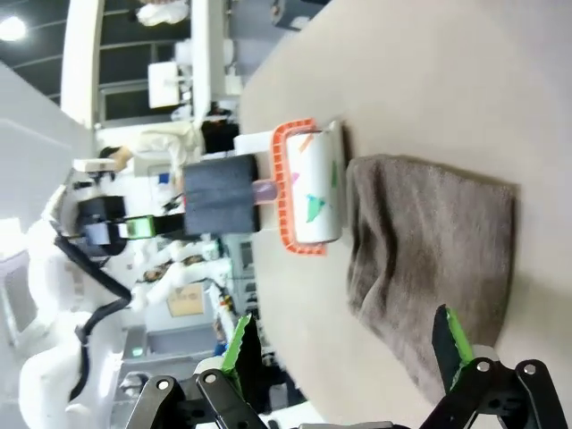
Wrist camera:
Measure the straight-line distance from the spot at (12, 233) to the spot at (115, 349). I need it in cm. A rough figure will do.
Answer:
323
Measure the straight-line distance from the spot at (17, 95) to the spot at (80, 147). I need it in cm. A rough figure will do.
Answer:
229
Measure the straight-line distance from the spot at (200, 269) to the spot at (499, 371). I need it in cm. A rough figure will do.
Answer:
207
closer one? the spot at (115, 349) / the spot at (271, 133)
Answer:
spot at (271, 133)
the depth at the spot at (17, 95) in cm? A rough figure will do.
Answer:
227
